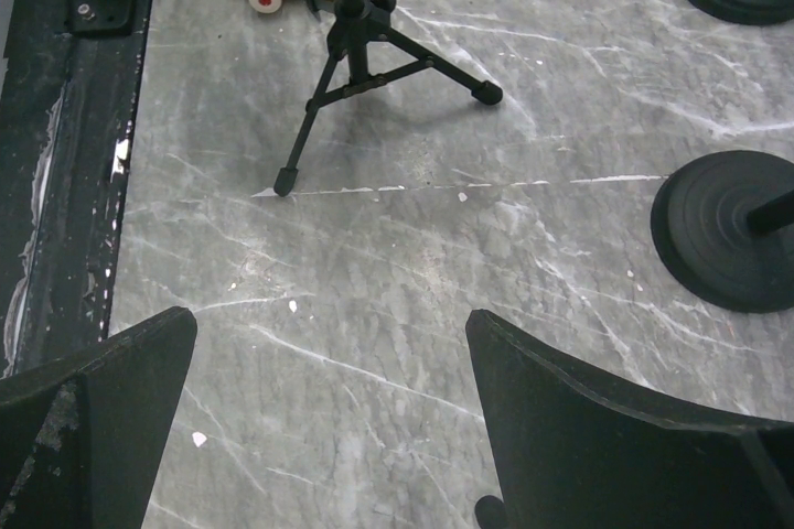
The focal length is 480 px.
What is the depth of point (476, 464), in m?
0.29
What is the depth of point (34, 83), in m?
0.40
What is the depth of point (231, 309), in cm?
33.6
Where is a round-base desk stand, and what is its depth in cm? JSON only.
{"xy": [727, 209], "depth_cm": 30.5}
